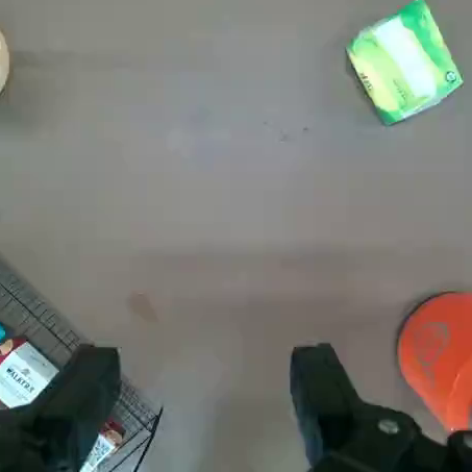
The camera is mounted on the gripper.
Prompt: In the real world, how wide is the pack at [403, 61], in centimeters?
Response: roughly 12 cm

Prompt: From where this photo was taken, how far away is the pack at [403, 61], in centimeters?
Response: I'd estimate 52 cm.

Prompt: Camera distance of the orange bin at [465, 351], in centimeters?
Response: 48 cm.

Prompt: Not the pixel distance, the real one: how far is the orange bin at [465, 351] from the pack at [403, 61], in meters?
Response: approx 0.37 m

